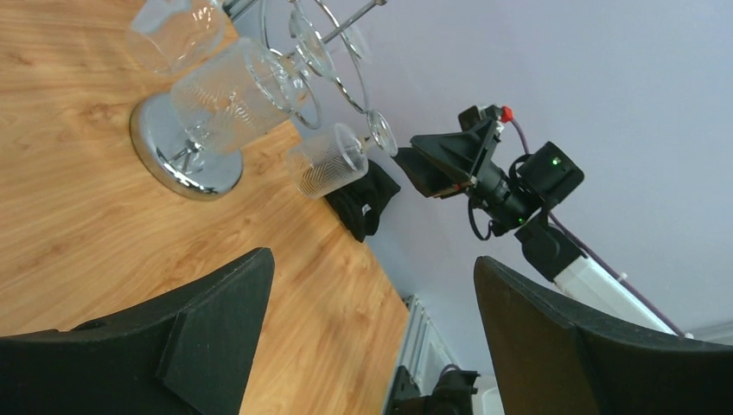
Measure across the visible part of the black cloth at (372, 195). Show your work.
Actual size ≈ 14.3 cm
Edges: (341, 222), (393, 179)
Apparent size = sqrt((393 - 341)^2 + (222 - 179)^2) = 67 px
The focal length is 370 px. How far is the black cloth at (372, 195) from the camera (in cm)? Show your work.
Distance from the camera = focal length * actual size / apparent size = 370 * 14.3 / 67 = 79.0 cm
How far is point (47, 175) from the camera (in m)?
0.327
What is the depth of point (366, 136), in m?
0.400
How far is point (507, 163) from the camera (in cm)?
72.6
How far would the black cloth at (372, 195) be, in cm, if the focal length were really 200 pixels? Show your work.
Distance from the camera = focal length * actual size / apparent size = 200 * 14.3 / 67 = 42.7 cm
